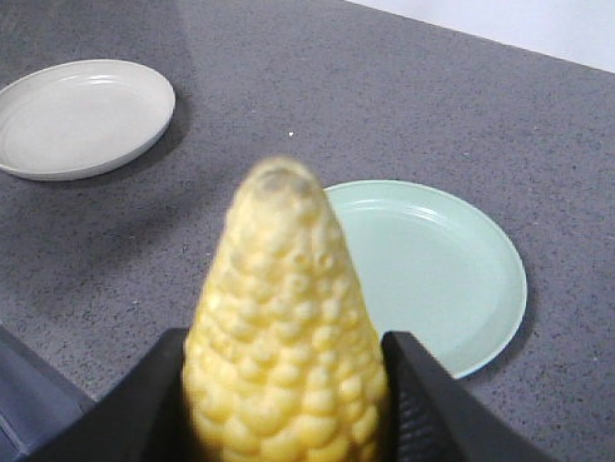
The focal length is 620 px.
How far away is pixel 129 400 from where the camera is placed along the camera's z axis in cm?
8.8

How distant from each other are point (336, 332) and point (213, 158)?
0.532 meters

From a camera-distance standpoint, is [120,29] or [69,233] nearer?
[69,233]

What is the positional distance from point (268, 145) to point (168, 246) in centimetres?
15.7

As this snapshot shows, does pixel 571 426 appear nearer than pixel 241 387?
No

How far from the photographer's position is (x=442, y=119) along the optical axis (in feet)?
2.092

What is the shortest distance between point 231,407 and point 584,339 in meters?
0.413

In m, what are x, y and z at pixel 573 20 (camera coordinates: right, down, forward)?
(0.288, -0.229, 0.680)

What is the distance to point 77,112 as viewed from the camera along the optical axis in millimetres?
667

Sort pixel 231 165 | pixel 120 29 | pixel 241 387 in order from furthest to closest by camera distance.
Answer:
pixel 120 29
pixel 231 165
pixel 241 387

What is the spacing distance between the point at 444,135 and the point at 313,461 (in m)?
0.557

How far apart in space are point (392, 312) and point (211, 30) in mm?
499

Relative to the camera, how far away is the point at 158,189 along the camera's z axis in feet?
1.905

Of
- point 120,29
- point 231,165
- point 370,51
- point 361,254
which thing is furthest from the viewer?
point 120,29

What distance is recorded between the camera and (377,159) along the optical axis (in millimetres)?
596

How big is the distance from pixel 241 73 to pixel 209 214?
23.7 centimetres

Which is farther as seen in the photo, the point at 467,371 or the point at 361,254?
the point at 361,254

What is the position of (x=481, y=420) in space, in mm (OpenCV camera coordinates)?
(24, 26, 86)

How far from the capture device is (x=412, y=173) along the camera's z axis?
0.581 m

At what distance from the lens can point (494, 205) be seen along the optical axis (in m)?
0.545

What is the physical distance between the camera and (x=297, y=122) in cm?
64.6

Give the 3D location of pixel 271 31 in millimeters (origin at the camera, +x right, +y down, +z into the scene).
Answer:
(-46, -254, 783)

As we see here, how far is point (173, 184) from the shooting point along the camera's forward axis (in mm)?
586
